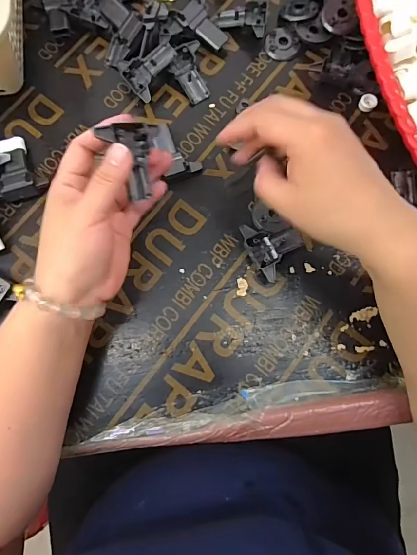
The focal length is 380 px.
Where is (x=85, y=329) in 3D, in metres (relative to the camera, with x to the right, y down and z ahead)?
(-0.097, 0.041, 0.297)

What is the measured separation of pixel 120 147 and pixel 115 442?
0.26 metres

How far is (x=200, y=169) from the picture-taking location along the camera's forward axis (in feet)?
1.26

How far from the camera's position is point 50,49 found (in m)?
0.41

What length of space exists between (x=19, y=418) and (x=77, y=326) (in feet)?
0.25

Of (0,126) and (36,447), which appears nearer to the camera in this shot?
(36,447)

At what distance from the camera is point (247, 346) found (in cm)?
36.2

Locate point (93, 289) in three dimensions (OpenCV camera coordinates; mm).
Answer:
(-88, 9, 283)

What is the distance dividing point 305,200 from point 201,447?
29.6cm

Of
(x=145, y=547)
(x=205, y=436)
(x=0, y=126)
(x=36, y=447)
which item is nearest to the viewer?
(x=145, y=547)

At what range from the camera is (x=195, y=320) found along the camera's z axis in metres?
0.36

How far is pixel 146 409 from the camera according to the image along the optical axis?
1.144 ft

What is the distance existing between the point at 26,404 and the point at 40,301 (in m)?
0.08

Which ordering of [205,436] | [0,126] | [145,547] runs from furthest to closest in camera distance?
[0,126], [205,436], [145,547]

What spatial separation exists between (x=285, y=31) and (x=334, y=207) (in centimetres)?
28.5

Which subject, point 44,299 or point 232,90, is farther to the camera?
point 232,90

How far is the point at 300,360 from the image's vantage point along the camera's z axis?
361 millimetres

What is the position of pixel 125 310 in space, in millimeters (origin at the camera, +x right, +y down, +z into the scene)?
(-80, 32, 362)

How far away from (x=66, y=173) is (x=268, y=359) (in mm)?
242

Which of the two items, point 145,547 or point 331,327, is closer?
point 145,547

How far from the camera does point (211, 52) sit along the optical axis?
1.352ft

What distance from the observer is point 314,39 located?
16.27 inches

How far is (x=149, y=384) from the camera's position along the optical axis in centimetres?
35.3
